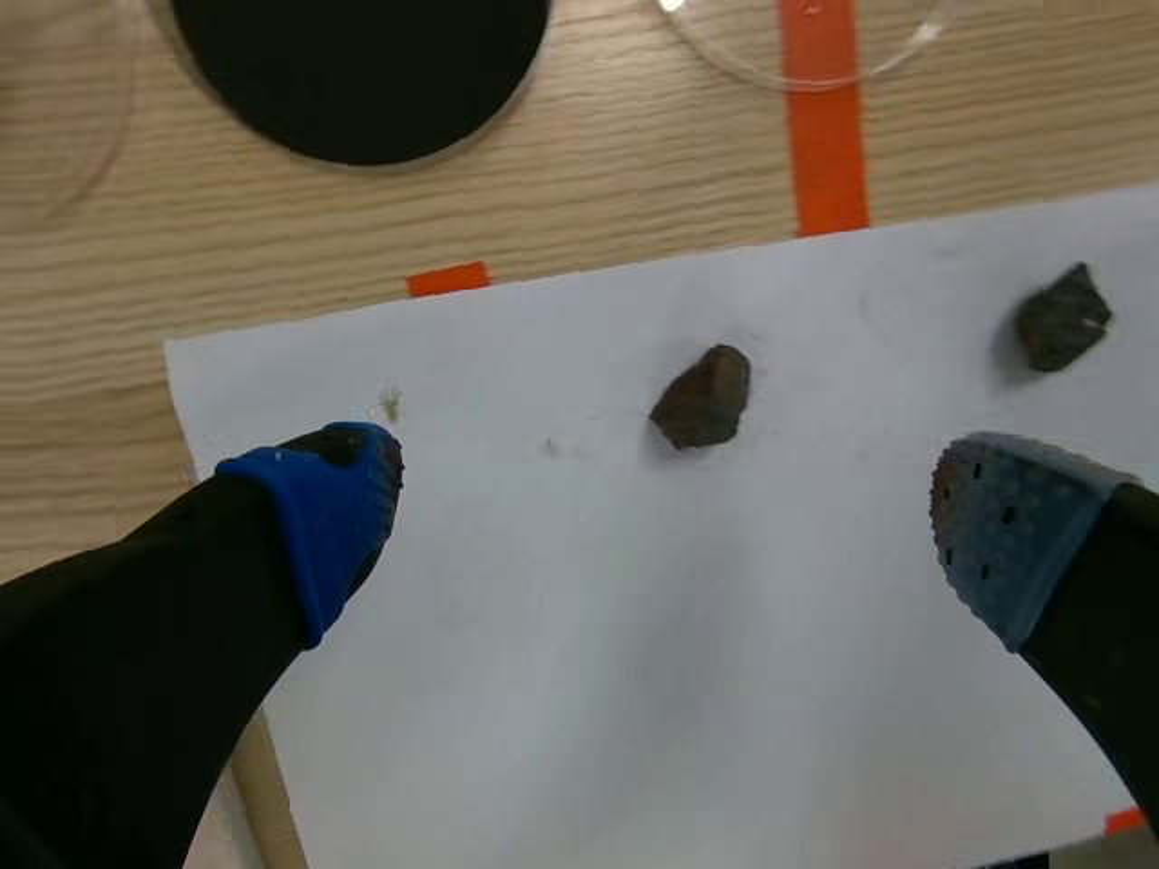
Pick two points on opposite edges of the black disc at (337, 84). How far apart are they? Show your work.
Actual size ~ 7.5 cm
Edge pixels: (201, 84), (524, 84)
Size in pixels = 524 - 201 = 323 px
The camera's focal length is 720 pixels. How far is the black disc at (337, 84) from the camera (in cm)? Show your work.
Depth = focal length * actual size / size in pixels = 720 * 7.5 / 323 = 16.7 cm
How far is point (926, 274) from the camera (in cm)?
19.8
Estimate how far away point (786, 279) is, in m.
0.193
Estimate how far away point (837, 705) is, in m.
0.224
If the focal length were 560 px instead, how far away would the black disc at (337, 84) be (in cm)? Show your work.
Depth = focal length * actual size / size in pixels = 560 * 7.5 / 323 = 13.0 cm
